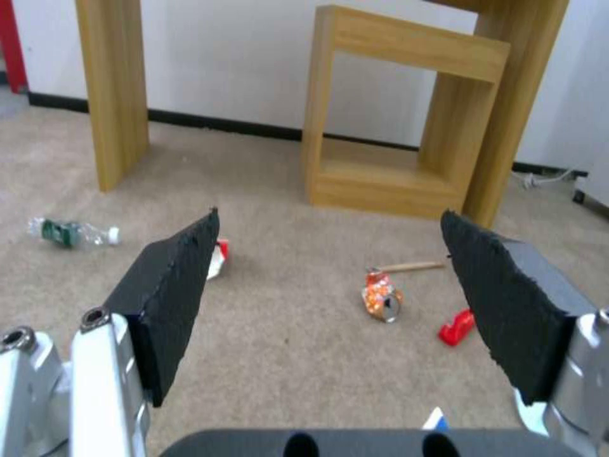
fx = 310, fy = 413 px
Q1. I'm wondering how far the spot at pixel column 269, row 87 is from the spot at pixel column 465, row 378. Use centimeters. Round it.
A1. Roughly 126 cm in a straight line.

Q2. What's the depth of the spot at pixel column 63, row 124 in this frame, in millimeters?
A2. Close to 1282 mm.

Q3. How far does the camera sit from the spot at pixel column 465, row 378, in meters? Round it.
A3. It's 0.61 m away.

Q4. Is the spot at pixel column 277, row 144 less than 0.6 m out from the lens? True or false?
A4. false

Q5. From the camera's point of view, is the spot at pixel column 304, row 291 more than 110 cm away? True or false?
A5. false

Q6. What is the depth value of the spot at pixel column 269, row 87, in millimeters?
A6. The camera is 1486 mm from the spot at pixel column 269, row 87.

